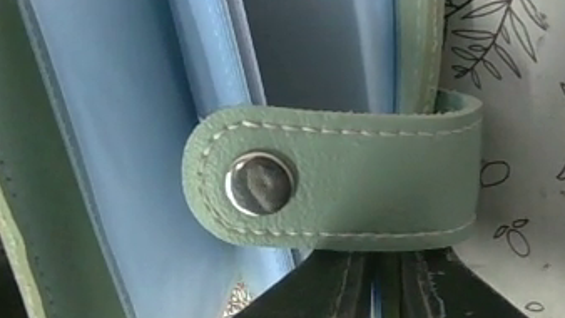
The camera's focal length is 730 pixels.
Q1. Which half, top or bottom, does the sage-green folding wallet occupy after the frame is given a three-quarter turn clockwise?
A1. bottom

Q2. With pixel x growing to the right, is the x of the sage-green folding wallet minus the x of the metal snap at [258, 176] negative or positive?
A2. negative

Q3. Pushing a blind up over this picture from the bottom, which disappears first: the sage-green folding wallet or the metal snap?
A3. the metal snap

